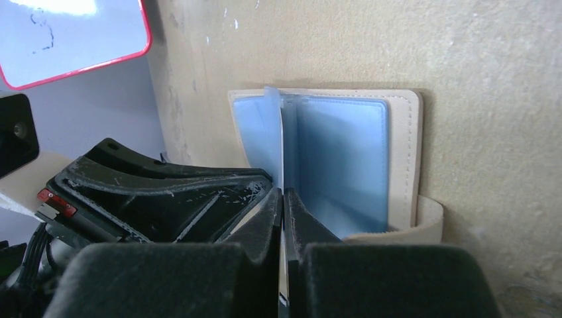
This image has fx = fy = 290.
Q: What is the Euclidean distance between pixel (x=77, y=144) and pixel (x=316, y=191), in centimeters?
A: Approximately 65.9 cm.
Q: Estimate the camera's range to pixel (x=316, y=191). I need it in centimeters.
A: Approximately 16.9 cm.
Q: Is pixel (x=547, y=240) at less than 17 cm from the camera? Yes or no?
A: Yes.
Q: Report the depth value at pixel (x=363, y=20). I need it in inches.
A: Approximately 4.6 in.
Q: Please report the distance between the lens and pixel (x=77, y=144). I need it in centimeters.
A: Approximately 62.2 cm.
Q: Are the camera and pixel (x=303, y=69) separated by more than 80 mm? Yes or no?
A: Yes.
